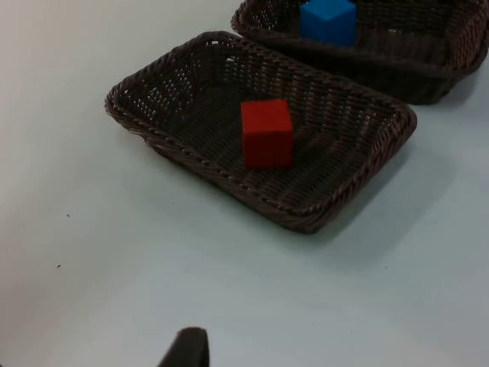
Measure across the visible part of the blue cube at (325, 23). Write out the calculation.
True span ~ 6.7 cm
Edges: (300, 23), (355, 23)
Span in the image = 355 - 300 = 55 px
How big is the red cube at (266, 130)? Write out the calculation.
True span ~ 6.8 cm
Edges: (265, 101), (269, 167)
Span in the image = sqrt((269 - 265)**2 + (167 - 101)**2) = 66 px
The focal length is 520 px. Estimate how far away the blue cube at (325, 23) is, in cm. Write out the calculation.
Distance = focal length * true span / span in the image = 520 * 6.7 / 55 = 63.3 cm
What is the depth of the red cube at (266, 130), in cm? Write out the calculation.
Distance = focal length * true span / span in the image = 520 * 6.8 / 66 = 53.6 cm
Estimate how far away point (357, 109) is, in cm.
54.8
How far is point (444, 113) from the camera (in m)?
0.61
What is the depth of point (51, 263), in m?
0.50
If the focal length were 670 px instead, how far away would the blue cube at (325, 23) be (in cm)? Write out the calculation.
Distance = focal length * true span / span in the image = 670 * 6.7 / 55 = 81.6 cm
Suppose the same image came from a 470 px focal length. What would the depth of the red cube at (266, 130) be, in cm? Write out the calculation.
Distance = focal length * true span / span in the image = 470 * 6.8 / 66 = 48.4 cm
